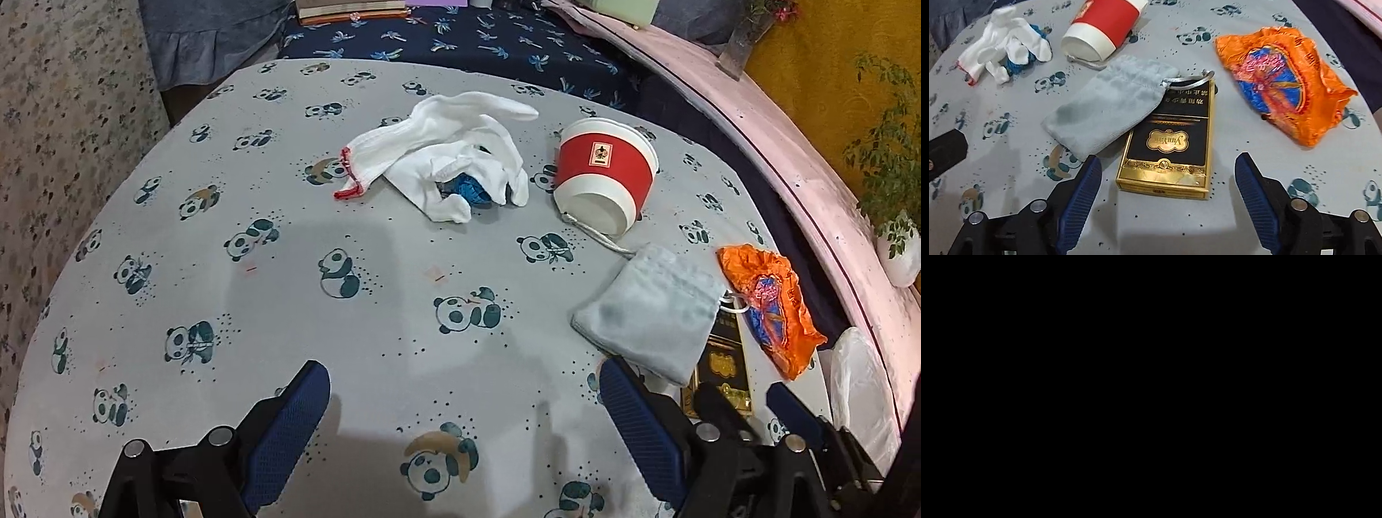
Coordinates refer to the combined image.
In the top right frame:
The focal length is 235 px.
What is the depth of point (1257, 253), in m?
0.11
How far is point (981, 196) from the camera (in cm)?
13.3
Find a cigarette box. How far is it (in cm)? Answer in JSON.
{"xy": [1167, 144], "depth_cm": 14.5}
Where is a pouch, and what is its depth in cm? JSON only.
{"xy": [1111, 103], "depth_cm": 17.5}
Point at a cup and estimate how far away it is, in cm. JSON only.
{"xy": [1107, 21], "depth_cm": 21.4}
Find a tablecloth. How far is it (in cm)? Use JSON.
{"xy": [1243, 4], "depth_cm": 28.3}
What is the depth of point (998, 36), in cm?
20.8
